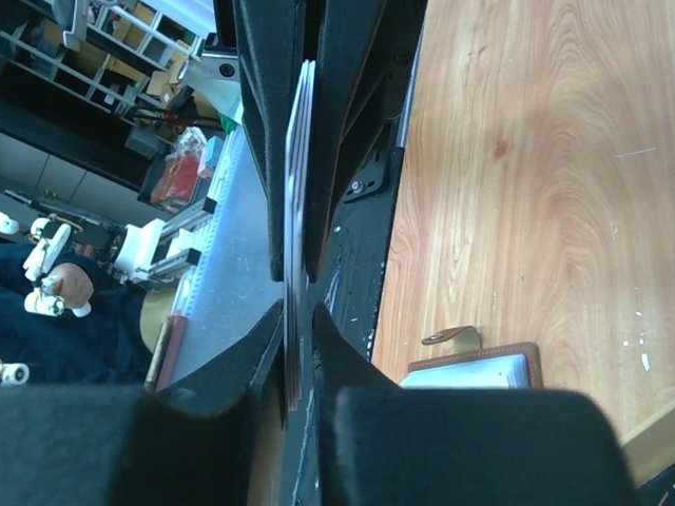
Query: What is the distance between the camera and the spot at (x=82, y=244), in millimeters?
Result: 1020 millimeters.
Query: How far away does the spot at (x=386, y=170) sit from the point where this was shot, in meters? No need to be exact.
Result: 0.49 meters.
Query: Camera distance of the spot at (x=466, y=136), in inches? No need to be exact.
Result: 17 inches.
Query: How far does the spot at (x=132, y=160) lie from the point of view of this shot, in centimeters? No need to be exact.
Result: 414 centimeters.
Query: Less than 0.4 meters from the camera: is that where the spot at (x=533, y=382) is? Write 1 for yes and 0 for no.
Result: 1
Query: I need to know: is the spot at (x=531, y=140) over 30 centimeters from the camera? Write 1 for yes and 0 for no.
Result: 1
